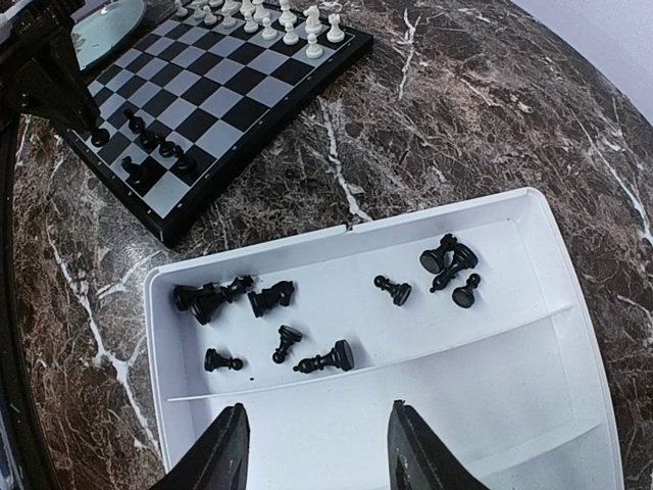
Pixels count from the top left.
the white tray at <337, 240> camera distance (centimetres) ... 21
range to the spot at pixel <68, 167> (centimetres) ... 31
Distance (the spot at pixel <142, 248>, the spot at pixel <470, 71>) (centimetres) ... 35
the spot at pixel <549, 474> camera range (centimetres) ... 16
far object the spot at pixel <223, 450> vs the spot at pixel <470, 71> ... spot at pixel <470, 71>
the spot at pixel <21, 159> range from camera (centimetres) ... 33
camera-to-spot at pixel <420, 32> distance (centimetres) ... 33
